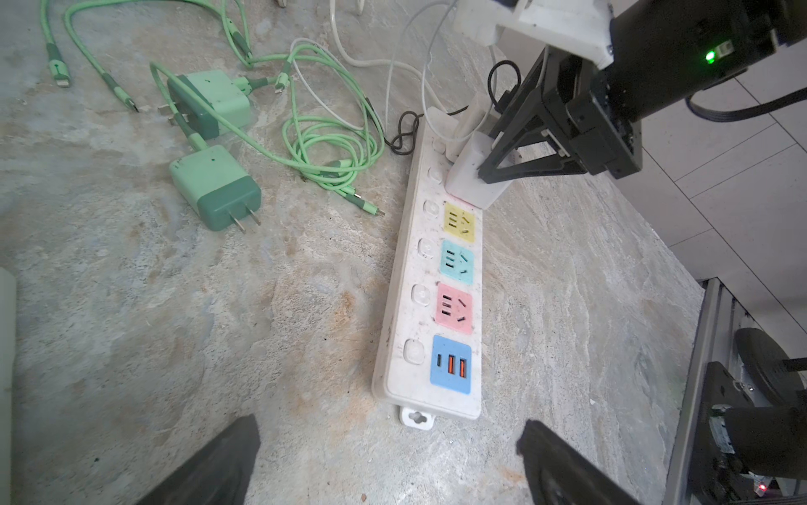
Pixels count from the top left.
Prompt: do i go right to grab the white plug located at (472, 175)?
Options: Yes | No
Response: Yes

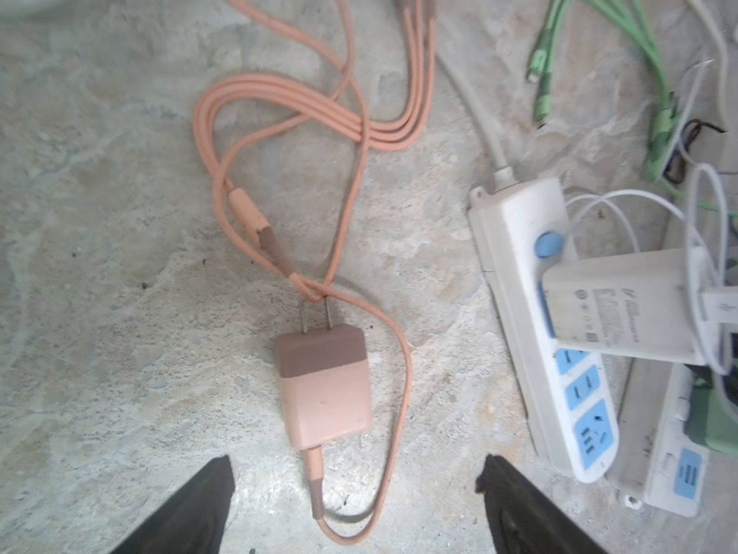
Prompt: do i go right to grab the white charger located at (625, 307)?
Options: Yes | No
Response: Yes

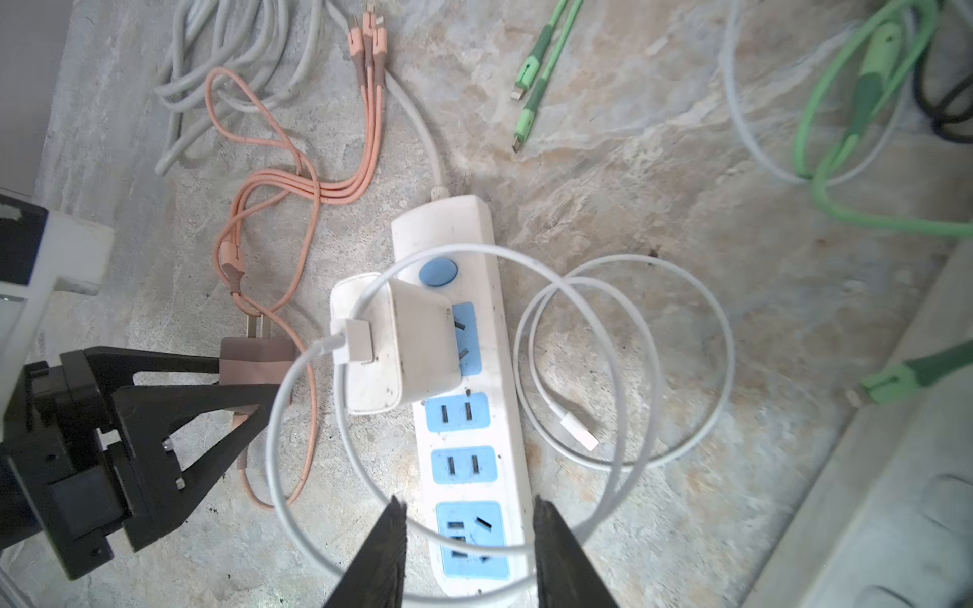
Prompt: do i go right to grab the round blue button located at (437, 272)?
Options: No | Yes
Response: No

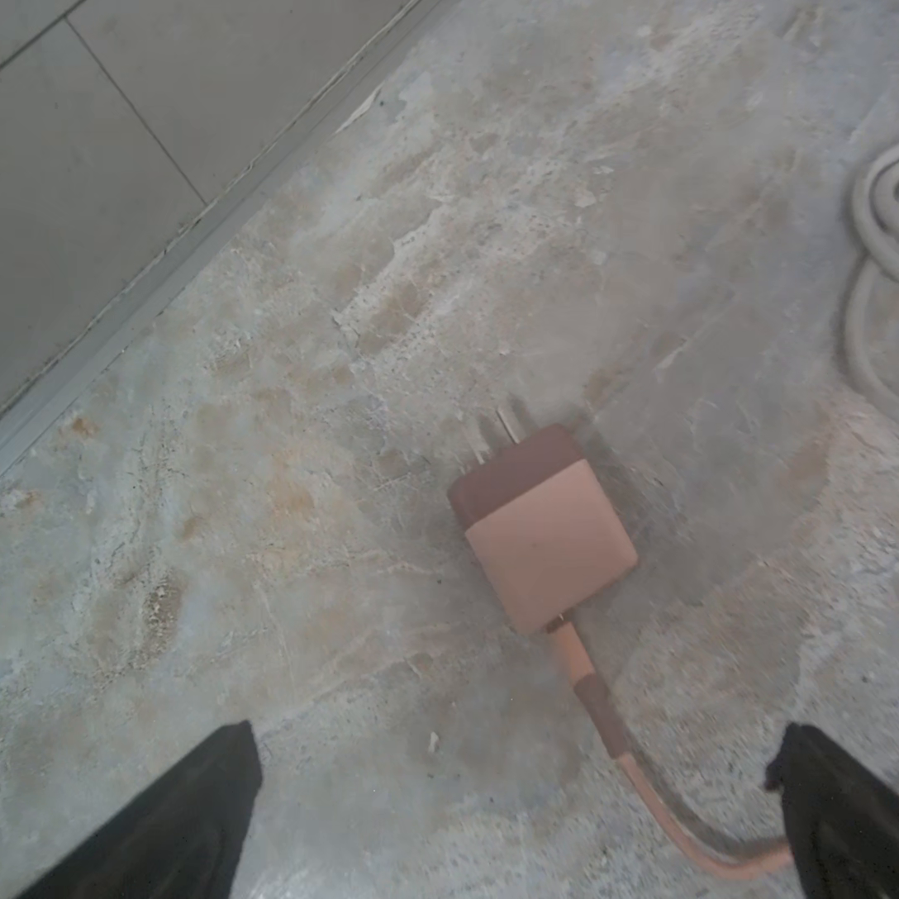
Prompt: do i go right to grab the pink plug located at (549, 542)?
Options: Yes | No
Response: Yes

